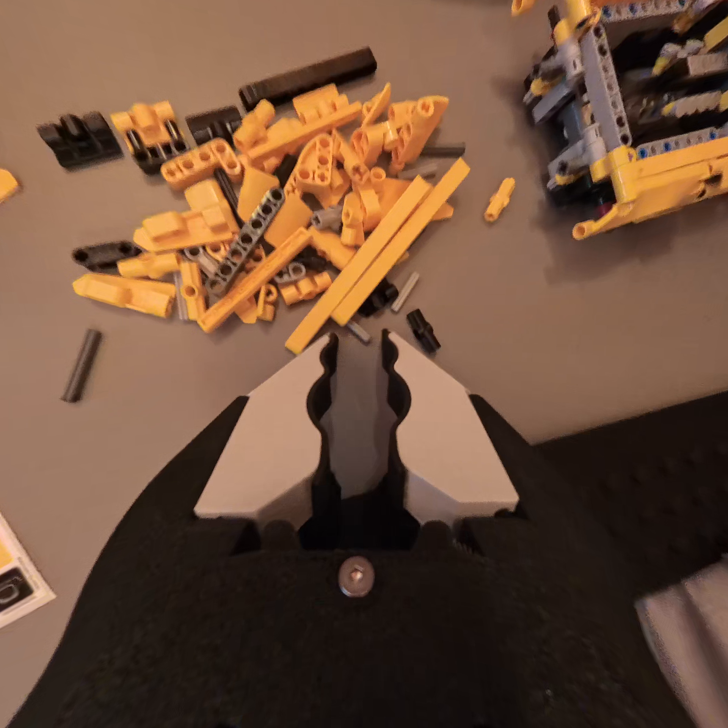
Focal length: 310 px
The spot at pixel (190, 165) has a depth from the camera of 137 mm.
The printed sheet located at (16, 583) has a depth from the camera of 126 mm.
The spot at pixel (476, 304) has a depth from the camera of 174 mm.
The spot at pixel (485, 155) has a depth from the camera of 175 mm.
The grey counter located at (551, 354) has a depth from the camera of 185 mm.
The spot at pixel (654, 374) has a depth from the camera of 202 mm.
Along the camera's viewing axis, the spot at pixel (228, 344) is 145 mm out.
